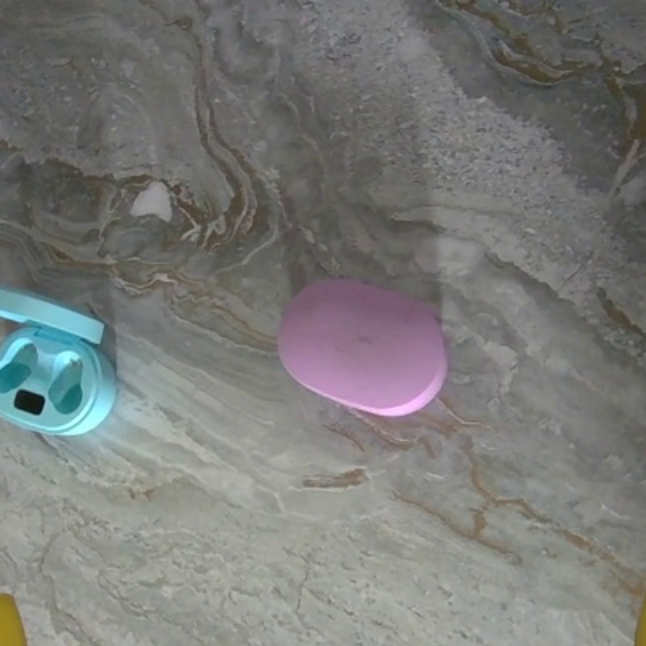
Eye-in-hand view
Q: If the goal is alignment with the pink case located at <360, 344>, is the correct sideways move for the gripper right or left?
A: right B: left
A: A
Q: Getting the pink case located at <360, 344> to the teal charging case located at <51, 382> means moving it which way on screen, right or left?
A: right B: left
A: B
